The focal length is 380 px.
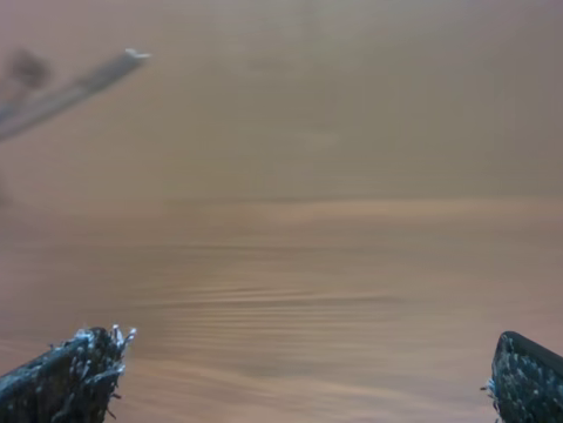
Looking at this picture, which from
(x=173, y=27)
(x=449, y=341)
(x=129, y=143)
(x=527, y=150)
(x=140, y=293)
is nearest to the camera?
(x=449, y=341)

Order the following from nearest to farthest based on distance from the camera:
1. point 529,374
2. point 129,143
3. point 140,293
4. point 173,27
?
point 529,374 → point 140,293 → point 173,27 → point 129,143

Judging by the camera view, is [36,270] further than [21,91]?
No

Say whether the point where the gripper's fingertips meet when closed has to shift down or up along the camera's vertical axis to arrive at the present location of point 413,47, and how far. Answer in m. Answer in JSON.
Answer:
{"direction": "up", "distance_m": 0.264}

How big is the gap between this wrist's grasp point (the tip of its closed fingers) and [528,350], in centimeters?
5.0

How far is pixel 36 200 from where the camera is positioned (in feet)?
2.993

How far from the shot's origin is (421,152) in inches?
22.58

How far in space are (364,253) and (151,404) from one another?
285 millimetres

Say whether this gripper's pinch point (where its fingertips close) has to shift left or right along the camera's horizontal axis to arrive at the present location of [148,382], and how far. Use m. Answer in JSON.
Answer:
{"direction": "left", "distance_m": 0.126}

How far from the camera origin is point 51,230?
73.8 centimetres

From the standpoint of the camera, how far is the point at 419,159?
1.900 ft

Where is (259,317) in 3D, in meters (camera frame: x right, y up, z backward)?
(-0.022, -0.112, -0.404)

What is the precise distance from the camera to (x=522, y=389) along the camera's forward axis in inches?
3.14

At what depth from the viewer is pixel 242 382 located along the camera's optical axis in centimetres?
33.1

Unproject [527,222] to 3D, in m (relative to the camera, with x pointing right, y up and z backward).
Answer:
(0.326, -0.015, -0.479)

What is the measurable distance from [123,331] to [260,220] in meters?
0.271

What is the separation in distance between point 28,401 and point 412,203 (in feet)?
1.897

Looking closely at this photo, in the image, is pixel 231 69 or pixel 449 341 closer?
pixel 449 341

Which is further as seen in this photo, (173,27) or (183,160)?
(183,160)

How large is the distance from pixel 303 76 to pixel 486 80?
0.264 meters

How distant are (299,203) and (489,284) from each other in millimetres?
346

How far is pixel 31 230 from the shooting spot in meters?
0.755

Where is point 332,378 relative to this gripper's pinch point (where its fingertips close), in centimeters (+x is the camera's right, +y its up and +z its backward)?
(3.6, -10.6, -22.2)

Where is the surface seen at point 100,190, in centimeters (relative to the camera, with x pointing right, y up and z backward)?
(-38.0, 4.4, -83.1)

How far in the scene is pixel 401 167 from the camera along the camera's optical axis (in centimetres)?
59.4

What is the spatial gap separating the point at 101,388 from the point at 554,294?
0.410 metres

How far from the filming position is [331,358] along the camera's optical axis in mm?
337
